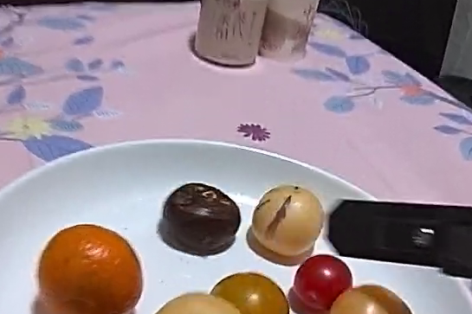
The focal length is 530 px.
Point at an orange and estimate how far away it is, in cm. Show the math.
Location: (91, 274)
Edges: (43, 250), (138, 298)
Span in pixels = √((138 − 43)² + (298 − 250)²) = 106 px
Physical span ≈ 4.5 cm
Distance from the camera = focal length × physical span / span in pixels = 530 × 4.5 / 106 = 22.5 cm
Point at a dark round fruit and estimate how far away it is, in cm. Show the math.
Location: (201, 218)
Edges: (162, 207), (237, 232)
Span in pixels = √((237 − 162)² + (232 − 207)²) = 79 px
Physical span ≈ 4.2 cm
Distance from the camera = focal length × physical span / span in pixels = 530 × 4.2 / 79 = 28.2 cm
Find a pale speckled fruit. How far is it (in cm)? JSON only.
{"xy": [287, 221], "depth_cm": 27.9}
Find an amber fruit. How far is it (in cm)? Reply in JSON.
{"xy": [253, 307], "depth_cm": 21.7}
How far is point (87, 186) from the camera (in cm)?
29.2
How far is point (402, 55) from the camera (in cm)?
158.3
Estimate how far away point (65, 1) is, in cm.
124.2
